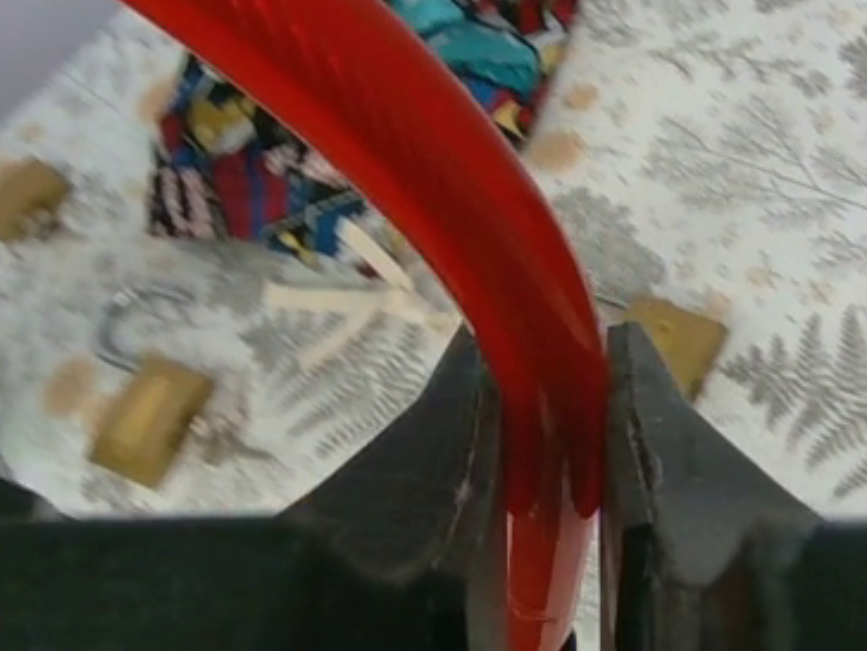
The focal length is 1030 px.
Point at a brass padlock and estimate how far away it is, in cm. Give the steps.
Pixel: (146, 418)
Edge pixels: (117, 473), (178, 365)
Apparent size = √((178 − 117)² + (473 − 365)²) = 124 px
Physical size ≈ 6.6 cm
Depth = focal length × physical size / apparent size = 1030 × 6.6 / 124 = 54.8 cm
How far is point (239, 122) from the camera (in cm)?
61.5
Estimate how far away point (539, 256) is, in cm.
10.3
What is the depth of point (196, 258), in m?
0.65
